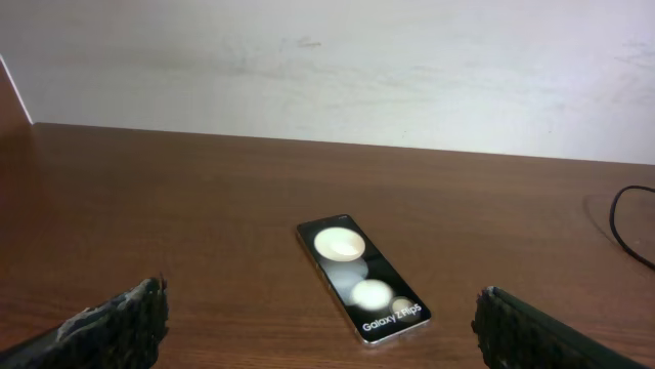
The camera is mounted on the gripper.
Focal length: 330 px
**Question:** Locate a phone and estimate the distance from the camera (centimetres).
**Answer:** <364, 280>, 33.1 centimetres

